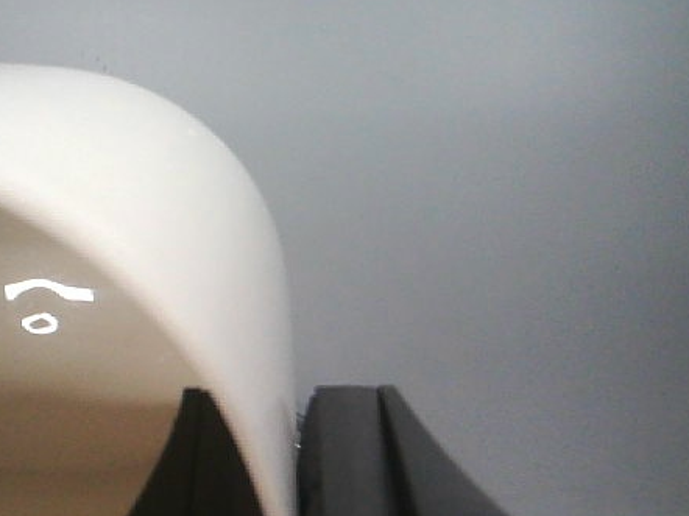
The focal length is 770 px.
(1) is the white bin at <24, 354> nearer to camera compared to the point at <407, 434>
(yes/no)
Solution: No.
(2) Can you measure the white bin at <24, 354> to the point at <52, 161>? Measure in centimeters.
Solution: Approx. 8.6 centimetres.
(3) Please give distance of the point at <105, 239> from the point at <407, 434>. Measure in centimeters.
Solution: Approx. 4.6 centimetres.
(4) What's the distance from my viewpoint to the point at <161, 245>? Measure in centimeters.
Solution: Approx. 10.0 centimetres.
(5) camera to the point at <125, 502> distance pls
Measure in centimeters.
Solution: Approx. 16.2 centimetres.
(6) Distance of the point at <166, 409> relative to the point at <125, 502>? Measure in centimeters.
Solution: Approx. 2.1 centimetres.
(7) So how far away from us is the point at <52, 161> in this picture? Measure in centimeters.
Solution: Approx. 9.3 centimetres.
